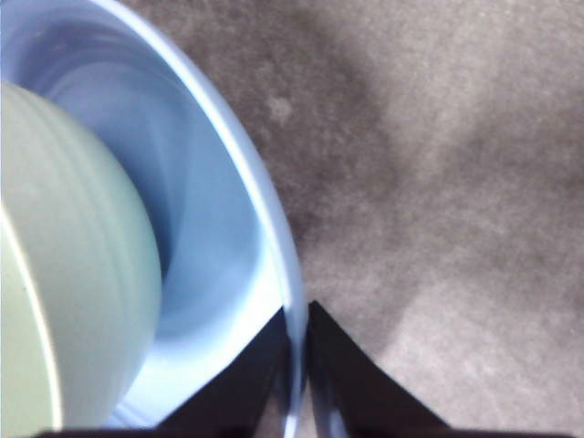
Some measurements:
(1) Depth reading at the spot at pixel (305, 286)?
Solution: The camera is 5.8 inches from the spot at pixel (305, 286).
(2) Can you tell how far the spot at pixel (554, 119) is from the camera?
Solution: It's about 4.2 inches away.
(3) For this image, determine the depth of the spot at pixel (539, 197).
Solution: The depth is 4.4 inches.
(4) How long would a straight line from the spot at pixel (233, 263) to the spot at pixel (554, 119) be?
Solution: Roughly 4.2 inches.
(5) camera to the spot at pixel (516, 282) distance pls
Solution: Close to 4.7 inches.
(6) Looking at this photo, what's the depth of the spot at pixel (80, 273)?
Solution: Roughly 3.7 inches.
